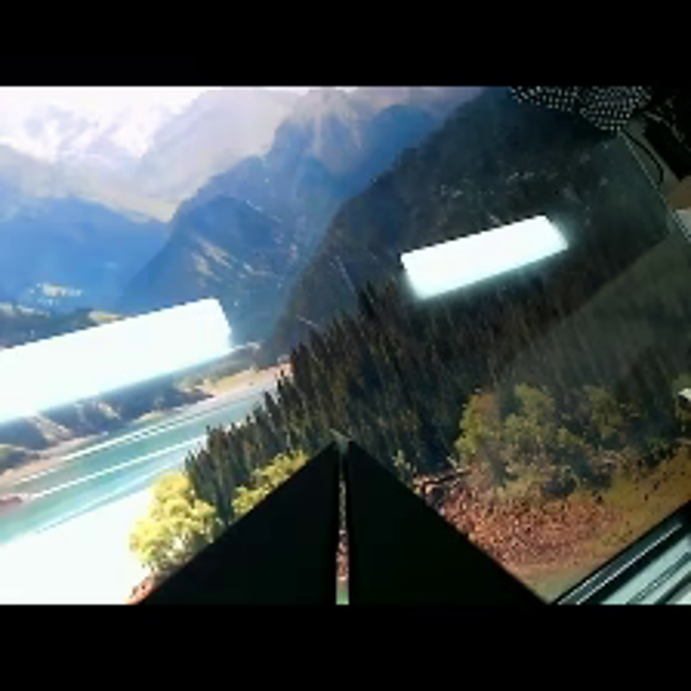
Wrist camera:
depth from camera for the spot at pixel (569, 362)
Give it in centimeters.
87.7 cm.
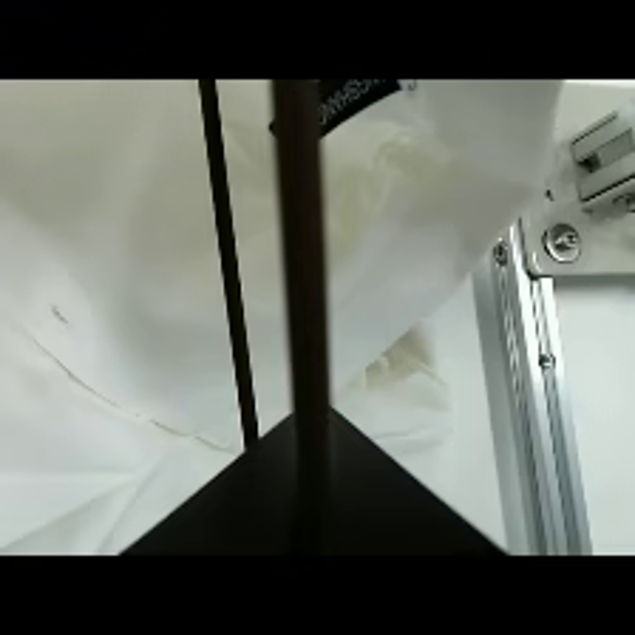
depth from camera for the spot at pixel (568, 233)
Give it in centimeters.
33.1 cm.
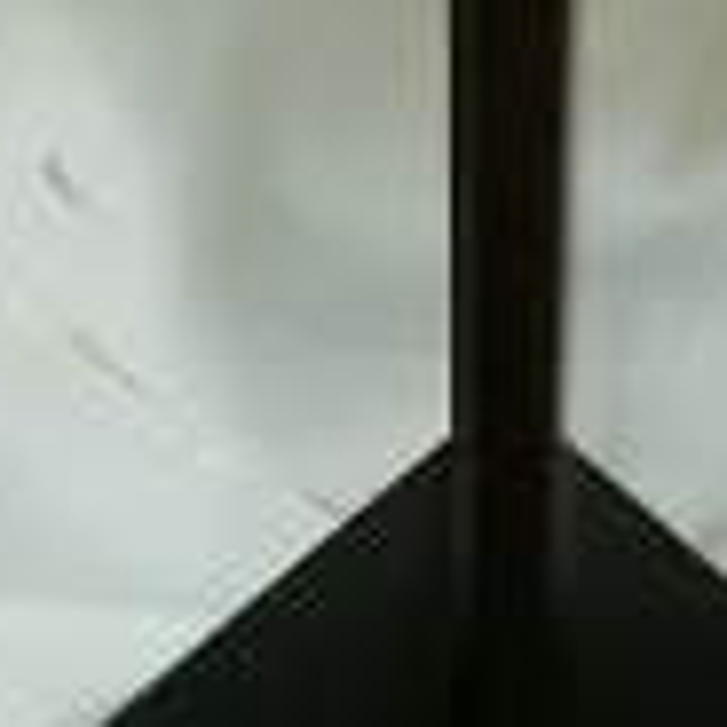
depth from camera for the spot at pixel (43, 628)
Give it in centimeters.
24.5 cm.
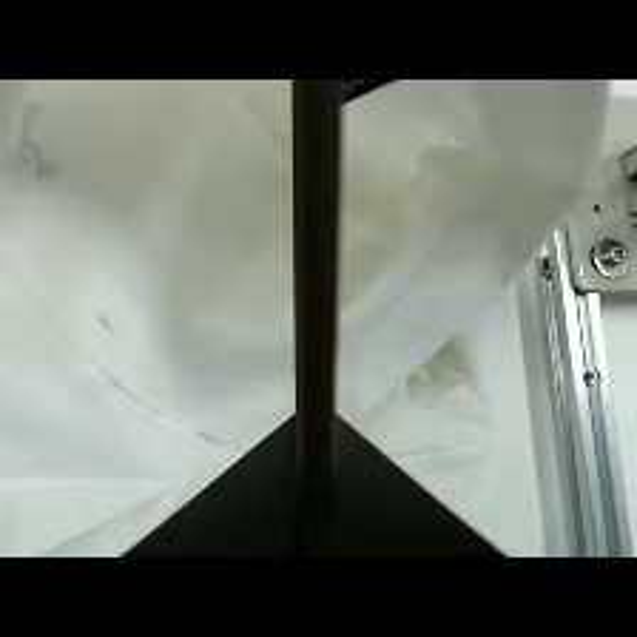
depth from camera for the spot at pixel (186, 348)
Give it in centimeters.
25.5 cm.
